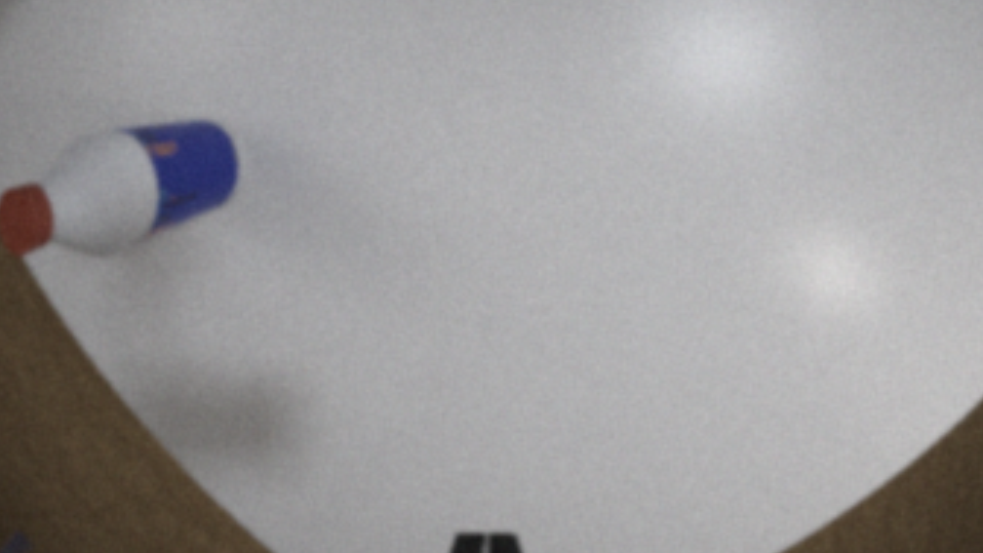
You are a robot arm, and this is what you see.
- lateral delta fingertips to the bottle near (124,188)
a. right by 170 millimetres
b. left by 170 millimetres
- b
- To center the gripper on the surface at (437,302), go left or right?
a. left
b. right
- a
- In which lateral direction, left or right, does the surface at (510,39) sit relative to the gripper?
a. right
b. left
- a
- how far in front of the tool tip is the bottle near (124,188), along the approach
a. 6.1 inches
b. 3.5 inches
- b
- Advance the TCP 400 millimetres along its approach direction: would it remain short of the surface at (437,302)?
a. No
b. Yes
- a
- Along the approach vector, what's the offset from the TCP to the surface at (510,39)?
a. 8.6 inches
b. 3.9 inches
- a
